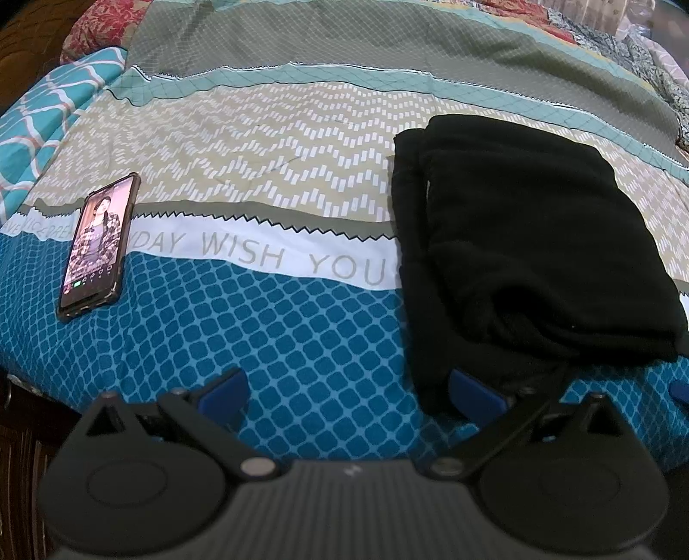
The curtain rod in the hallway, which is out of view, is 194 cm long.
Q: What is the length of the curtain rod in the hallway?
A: 194 cm
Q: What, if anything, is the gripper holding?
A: It is holding nothing.
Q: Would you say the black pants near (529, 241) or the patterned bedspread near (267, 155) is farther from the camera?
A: The patterned bedspread.
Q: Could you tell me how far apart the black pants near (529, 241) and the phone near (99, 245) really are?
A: Roughly 34.6 centimetres.
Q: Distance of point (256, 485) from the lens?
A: Roughly 5.3 centimetres.
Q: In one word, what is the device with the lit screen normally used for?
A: Communication
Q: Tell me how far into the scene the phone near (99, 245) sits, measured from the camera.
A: Roughly 23.0 centimetres.
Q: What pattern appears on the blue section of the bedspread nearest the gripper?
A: The blue section has a net-like pattern of rounded, lighter blue shapes separated by darker lines.
